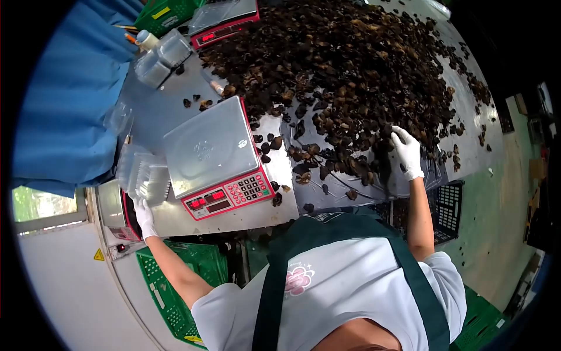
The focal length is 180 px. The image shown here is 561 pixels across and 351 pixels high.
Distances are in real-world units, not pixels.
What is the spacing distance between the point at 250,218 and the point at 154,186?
1.167ft

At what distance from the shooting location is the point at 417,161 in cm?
35.9

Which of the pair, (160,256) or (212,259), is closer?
(160,256)

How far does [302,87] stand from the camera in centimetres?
51.9

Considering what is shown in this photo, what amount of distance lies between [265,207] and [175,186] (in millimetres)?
290

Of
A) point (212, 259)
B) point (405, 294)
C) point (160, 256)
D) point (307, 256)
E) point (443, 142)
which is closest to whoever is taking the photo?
point (405, 294)

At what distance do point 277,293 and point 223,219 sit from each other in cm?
40.9

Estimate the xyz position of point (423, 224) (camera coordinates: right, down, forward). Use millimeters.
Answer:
(322, 106, 324)

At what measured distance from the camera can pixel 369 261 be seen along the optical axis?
22.5cm

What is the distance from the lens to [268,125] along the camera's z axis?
552 millimetres

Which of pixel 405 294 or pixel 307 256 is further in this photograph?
pixel 307 256

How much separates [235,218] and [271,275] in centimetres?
35.3

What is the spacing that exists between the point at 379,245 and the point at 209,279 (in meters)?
0.65

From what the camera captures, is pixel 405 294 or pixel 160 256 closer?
pixel 405 294

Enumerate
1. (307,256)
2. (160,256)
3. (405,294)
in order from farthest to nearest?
1. (160,256)
2. (307,256)
3. (405,294)

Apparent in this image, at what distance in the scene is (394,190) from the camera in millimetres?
506

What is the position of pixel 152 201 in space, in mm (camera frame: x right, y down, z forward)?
(-474, 77, 500)

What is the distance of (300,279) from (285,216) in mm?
320

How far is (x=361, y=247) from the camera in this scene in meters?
0.24

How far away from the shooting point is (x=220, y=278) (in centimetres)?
68.6

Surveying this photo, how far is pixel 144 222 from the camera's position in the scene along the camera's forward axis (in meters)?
0.41

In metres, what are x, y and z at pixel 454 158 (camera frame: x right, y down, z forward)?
(0.648, -0.082, 0.459)

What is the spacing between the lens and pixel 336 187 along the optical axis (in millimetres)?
528
